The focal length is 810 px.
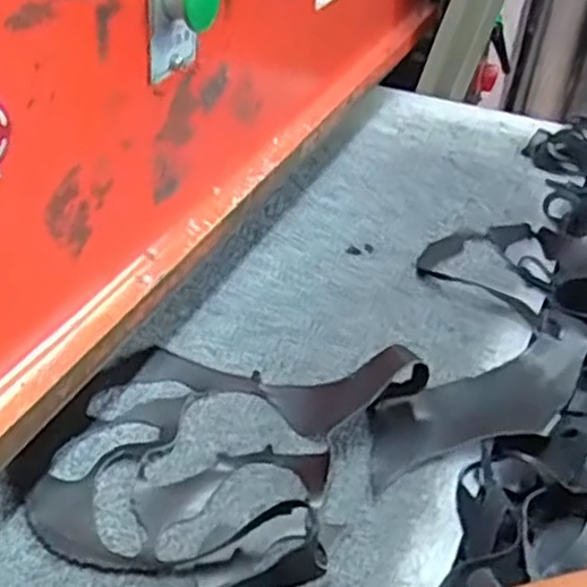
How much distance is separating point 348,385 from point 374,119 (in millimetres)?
496

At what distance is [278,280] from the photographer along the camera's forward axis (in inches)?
27.46

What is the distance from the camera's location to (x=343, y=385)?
0.57 meters

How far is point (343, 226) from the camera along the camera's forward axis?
2.549 feet

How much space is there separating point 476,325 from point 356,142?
336 mm

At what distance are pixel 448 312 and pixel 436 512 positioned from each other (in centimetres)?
21.8

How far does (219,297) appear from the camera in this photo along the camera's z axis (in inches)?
26.16

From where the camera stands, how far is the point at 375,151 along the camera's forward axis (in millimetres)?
915

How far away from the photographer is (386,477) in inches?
20.42

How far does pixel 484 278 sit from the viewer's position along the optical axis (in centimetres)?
71.4

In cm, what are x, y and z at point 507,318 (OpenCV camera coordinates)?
(17.6, 2.1, 67.6)

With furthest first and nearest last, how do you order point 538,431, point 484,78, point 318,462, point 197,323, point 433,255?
point 484,78 → point 433,255 → point 197,323 → point 538,431 → point 318,462

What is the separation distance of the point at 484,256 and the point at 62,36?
1.492 feet

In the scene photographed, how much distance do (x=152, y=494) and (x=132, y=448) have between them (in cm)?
4.0

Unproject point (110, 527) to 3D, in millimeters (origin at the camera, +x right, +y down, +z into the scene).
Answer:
(-107, 137, 467)

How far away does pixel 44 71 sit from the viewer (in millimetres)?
412

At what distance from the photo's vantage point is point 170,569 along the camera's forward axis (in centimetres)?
45.0

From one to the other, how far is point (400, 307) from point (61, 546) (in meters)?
0.34

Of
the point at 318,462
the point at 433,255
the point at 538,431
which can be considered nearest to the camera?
the point at 318,462

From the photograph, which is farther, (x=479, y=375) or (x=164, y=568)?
(x=479, y=375)

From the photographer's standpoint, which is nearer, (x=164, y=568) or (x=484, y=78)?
(x=164, y=568)

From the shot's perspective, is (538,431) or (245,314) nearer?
(538,431)

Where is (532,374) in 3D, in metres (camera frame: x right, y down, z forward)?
(0.177, 0.060, 0.611)
